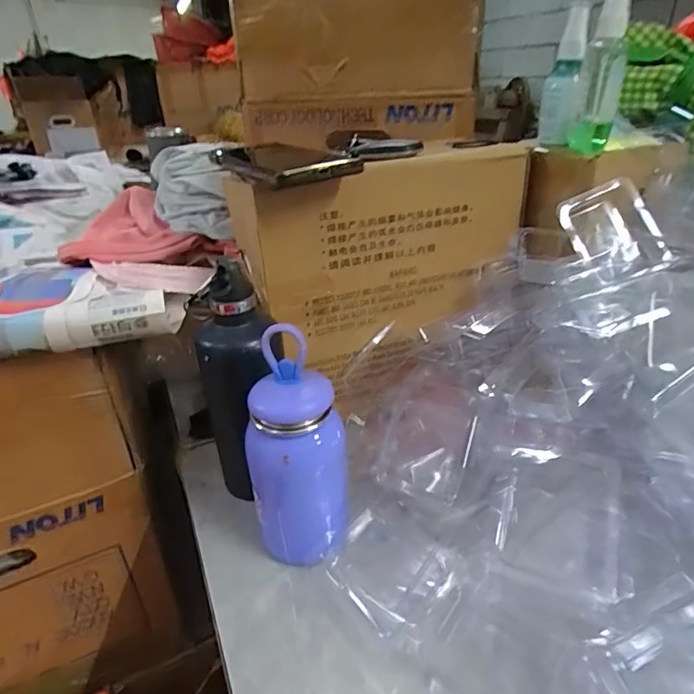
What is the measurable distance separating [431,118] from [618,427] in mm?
466

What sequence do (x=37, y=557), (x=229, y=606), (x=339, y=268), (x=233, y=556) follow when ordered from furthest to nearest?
(x=37, y=557) → (x=339, y=268) → (x=233, y=556) → (x=229, y=606)

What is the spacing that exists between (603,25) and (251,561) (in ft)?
1.785

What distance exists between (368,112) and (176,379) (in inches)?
17.07

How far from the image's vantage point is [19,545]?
49.0 centimetres

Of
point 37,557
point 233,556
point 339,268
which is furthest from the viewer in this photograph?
point 37,557

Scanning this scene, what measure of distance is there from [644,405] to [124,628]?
2.140 feet

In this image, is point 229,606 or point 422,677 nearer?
point 422,677

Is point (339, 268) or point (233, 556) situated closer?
point (233, 556)

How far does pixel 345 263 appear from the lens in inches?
18.18

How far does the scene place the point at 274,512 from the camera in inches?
14.94

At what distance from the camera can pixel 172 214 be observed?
1.844ft

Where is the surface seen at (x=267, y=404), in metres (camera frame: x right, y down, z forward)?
(-0.054, 0.039, 0.337)

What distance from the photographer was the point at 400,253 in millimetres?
477

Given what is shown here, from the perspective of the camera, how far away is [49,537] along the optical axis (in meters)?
0.503

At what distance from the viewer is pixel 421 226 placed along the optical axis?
471 mm

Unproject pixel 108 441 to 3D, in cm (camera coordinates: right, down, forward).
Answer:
(-23.5, 9.3, 49.0)

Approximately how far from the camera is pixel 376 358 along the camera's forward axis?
52.1 cm

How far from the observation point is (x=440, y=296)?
0.517 meters

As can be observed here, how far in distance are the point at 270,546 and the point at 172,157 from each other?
43.6 cm

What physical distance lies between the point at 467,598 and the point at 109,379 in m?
0.369

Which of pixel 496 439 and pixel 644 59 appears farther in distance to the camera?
pixel 644 59

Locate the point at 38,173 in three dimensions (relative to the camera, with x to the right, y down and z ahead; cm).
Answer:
(-76.3, -43.0, 122.5)
